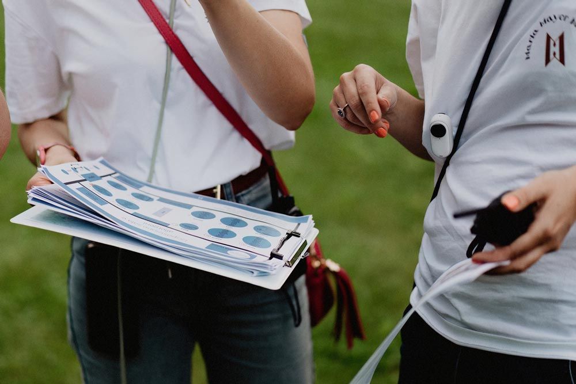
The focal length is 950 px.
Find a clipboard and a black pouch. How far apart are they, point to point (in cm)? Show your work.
Clipboard: at (141, 247), depth ≈ 104.0 cm
Black pouch: at (110, 300), depth ≈ 123.6 cm
Gap in the image plane ≈ 10.7 cm
Depth gap = 123.6 − 104.0 = 19.6 cm
Straight-line distance = √(gap in the image plane² + depth gap²) = √(10.7² + 19.6²) = 22.3 cm
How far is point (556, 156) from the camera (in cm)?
99.3
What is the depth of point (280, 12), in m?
1.192
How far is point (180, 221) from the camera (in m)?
1.096
